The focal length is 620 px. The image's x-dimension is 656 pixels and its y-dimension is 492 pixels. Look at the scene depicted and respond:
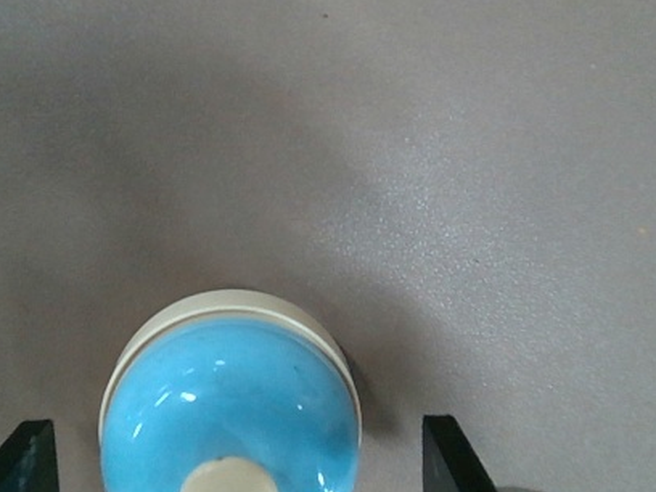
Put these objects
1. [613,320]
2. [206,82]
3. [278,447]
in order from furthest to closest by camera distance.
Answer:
[613,320] > [206,82] > [278,447]

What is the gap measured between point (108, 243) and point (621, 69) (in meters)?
0.136

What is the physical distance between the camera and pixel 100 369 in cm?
15.7

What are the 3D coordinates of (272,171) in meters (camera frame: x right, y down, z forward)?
(-0.014, -0.019, 0.154)

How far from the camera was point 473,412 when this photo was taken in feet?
0.555

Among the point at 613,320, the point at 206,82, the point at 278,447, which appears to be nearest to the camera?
the point at 278,447

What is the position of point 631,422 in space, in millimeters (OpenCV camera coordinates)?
(80, 46, 174)

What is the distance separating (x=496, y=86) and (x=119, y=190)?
9.7cm

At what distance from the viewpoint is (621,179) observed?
6.43 inches

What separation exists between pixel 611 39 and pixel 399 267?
3.07 inches

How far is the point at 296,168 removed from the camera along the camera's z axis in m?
0.154

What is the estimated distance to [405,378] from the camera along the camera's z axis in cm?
16.6

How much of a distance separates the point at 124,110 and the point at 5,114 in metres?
0.029

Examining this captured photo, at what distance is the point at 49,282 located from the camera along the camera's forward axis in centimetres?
15.2

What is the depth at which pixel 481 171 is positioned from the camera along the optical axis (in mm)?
159

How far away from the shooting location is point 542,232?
163 mm

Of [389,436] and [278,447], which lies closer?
[278,447]

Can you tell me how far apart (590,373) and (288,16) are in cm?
12.1

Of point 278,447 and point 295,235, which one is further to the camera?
point 295,235

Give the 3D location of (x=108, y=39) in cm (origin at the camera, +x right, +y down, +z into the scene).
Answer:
(-5.3, -5.0, 14.4)

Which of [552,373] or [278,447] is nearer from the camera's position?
[278,447]

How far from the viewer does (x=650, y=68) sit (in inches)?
6.28

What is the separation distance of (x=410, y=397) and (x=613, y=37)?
0.344ft
